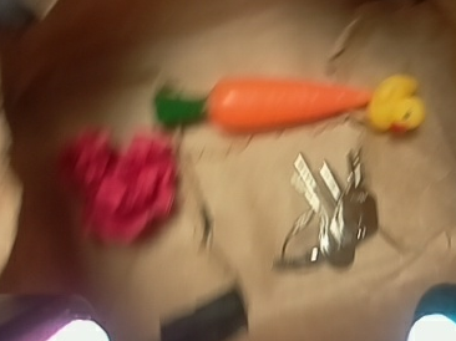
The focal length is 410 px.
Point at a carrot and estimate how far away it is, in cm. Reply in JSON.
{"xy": [242, 103], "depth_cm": 22.4}
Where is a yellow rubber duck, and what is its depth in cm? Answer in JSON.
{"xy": [396, 110], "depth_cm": 22.5}
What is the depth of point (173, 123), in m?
0.234
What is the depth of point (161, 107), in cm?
22.2
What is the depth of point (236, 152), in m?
0.243
